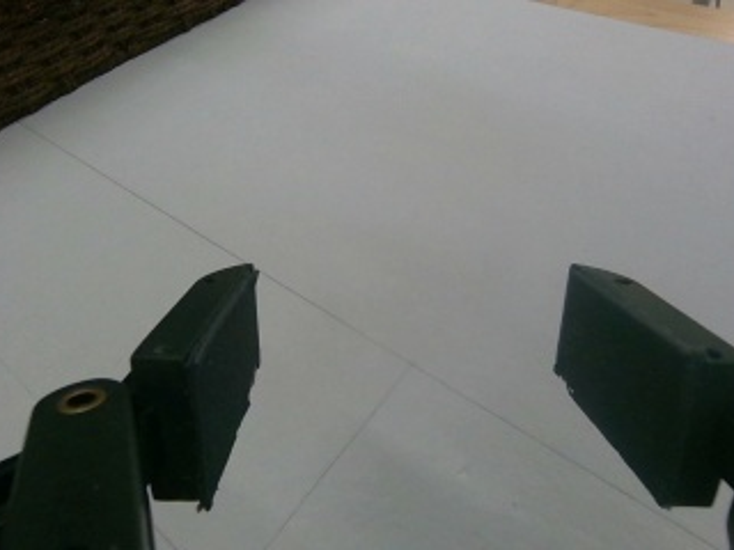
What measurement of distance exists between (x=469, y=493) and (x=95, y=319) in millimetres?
160

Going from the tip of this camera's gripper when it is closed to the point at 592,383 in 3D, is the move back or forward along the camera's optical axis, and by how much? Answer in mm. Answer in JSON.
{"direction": "back", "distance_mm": 22}

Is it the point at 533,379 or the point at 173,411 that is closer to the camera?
the point at 173,411

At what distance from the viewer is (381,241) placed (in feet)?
0.726

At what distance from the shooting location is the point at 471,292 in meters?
0.201

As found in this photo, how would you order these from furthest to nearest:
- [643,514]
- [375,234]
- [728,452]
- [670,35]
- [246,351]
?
[670,35]
[375,234]
[643,514]
[246,351]
[728,452]

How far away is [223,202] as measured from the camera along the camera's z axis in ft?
0.801

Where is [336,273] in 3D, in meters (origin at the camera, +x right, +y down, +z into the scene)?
(-0.013, 0.000, 0.212)

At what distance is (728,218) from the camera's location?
216 millimetres

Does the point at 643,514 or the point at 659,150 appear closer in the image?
the point at 643,514

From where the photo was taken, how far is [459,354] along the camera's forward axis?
183 mm

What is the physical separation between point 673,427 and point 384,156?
8.22 inches

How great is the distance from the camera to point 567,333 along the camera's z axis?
0.099 meters

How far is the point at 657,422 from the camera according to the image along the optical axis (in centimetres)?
7.4

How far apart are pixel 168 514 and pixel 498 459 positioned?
105 millimetres

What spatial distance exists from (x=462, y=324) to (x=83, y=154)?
0.755 feet

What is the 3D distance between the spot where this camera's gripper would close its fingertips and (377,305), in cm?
8.7

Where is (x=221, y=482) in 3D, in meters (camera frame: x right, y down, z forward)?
(-0.047, 0.066, 0.159)

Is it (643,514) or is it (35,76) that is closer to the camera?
(643,514)

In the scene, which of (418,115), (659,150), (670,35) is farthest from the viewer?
(670,35)

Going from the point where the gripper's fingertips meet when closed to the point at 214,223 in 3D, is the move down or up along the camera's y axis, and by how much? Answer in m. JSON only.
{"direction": "up", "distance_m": 0.031}

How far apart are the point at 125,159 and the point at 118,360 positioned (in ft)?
0.435

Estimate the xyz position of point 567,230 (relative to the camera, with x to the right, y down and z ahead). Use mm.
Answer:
(88, -20, 218)

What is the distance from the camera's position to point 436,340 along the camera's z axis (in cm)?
18.8

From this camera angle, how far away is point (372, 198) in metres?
0.240

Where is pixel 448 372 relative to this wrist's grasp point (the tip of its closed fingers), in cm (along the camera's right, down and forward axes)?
(2.1, 2.9, 6.6)
